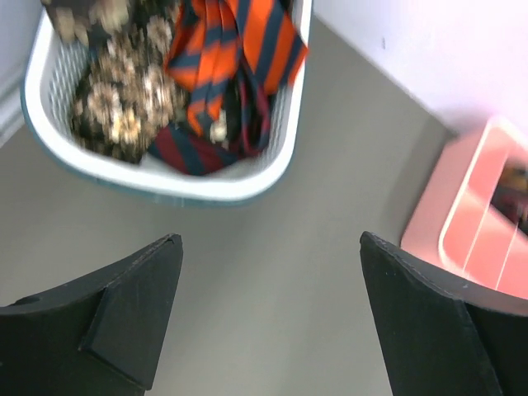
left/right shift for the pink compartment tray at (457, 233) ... 0.274 metres right
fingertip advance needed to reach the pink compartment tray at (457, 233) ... 0.184 metres
